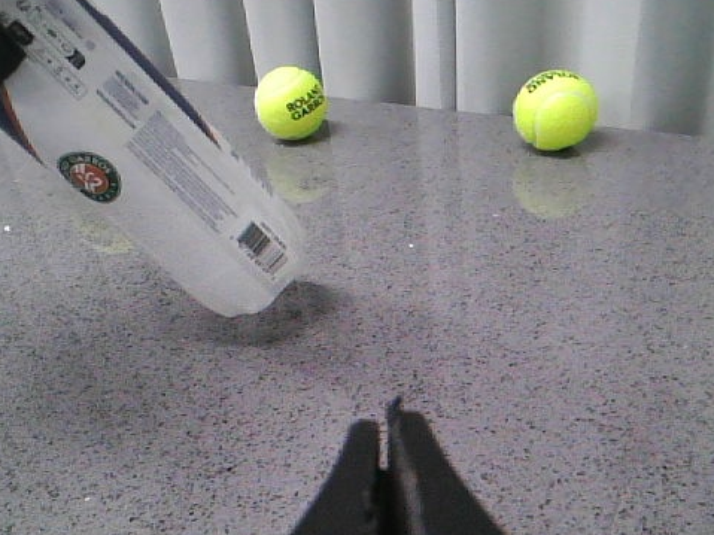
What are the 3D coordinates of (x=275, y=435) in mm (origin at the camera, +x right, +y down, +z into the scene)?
(-41, 83, 365)

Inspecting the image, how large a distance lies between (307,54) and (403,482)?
2.588 feet

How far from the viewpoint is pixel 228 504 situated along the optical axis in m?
0.331

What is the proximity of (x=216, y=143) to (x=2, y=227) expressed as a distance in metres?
0.312

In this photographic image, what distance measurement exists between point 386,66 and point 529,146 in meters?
0.216

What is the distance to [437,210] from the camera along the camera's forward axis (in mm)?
559

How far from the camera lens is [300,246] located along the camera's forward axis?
424mm

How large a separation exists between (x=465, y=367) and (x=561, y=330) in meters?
0.064

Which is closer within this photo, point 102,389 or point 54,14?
point 54,14

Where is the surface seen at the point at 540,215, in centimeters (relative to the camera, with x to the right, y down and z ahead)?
(13.5, -3.8, 53.6)

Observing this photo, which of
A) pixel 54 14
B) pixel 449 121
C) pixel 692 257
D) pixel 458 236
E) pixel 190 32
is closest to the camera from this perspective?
pixel 54 14

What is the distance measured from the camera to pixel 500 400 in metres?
0.371

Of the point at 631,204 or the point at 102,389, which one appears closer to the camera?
the point at 102,389

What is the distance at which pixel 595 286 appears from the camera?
450 mm

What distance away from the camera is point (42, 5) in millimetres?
319

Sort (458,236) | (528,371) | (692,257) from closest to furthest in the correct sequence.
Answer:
(528,371) → (692,257) → (458,236)

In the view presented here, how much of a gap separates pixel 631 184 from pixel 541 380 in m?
0.250

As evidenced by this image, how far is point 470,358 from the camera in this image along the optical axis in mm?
402

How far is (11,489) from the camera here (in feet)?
1.157

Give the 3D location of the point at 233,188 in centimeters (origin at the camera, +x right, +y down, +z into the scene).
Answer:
(-6.5, -4.1, 38.7)

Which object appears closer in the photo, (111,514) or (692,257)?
(111,514)

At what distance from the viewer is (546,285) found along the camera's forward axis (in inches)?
17.97

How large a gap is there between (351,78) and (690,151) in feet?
1.199
